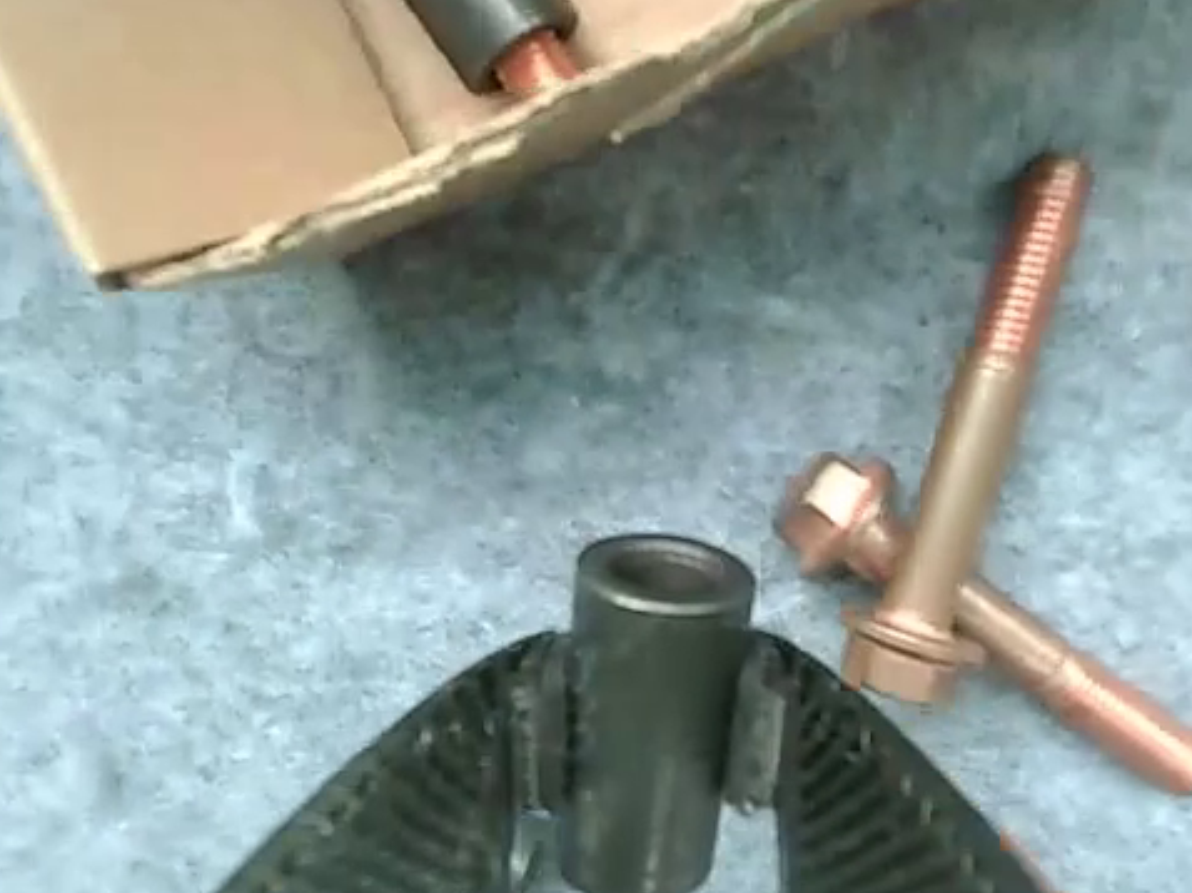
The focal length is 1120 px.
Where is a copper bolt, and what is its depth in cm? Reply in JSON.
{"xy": [898, 644], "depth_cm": 14.7}
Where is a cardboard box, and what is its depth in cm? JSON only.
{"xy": [223, 96], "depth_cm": 13.7}
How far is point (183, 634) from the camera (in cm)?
19.2
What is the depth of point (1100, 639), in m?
0.167
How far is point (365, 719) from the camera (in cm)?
19.0
